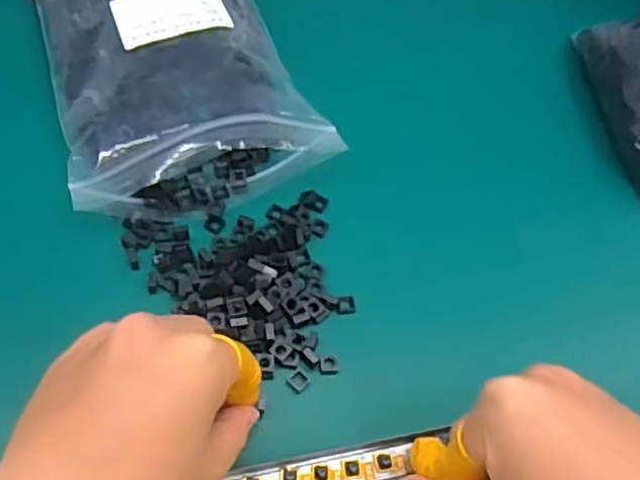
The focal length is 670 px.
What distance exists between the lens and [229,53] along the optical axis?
0.351m

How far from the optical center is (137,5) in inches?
14.27

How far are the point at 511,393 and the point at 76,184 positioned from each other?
0.728 feet

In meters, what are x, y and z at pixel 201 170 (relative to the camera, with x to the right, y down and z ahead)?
(-0.066, -0.038, 0.369)

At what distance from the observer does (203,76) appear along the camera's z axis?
13.64 inches

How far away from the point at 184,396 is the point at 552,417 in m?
0.120

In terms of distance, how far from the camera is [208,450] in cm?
22.9

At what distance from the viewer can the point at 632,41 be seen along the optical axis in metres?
0.418

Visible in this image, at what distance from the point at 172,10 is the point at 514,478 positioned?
0.281 metres

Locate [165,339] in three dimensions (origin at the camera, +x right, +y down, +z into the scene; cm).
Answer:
(-5.2, 3.4, 22.2)

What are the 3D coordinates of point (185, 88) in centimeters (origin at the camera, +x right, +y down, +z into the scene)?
(-6.9, -7.6, 34.5)

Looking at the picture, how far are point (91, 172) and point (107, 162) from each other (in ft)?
0.034

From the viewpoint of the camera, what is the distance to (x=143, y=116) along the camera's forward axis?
340 millimetres

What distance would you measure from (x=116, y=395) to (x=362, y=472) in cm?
13.2

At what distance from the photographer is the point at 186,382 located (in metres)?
0.217

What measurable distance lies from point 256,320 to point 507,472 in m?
0.140

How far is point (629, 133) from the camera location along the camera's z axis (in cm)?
40.5

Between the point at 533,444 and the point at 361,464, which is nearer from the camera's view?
the point at 533,444

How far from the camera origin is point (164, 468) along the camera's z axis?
20.4 cm
